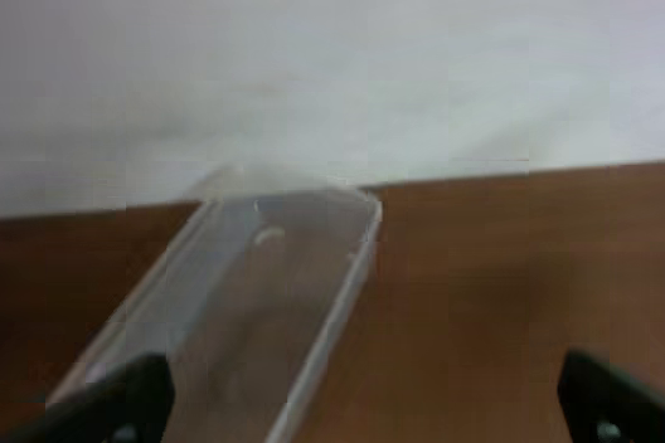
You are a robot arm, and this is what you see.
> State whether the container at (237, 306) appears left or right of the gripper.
left
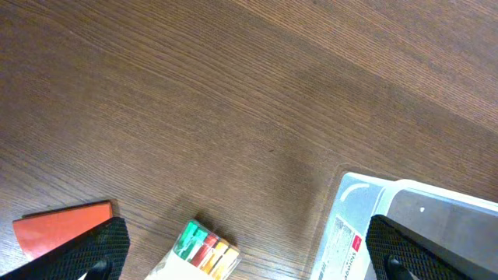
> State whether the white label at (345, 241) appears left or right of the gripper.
right
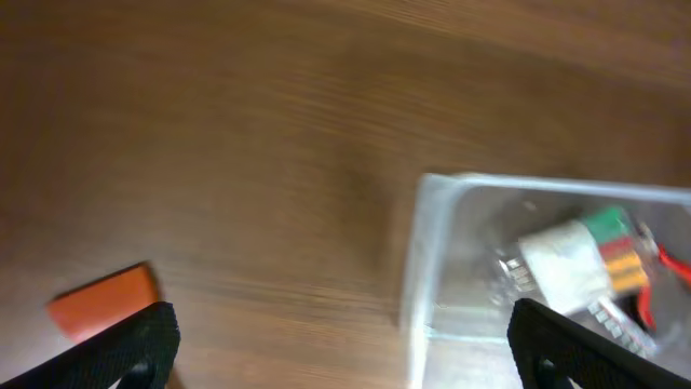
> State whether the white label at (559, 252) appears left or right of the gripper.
right
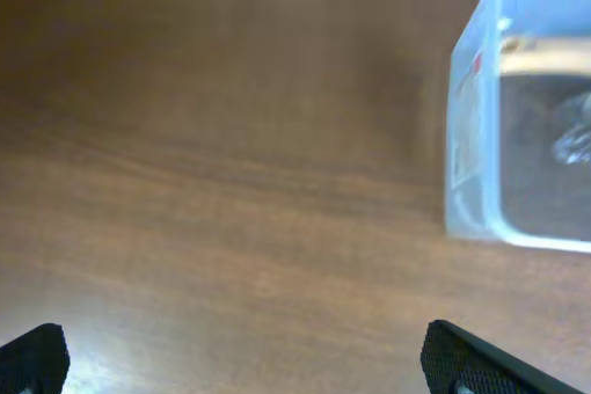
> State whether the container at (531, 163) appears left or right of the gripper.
right
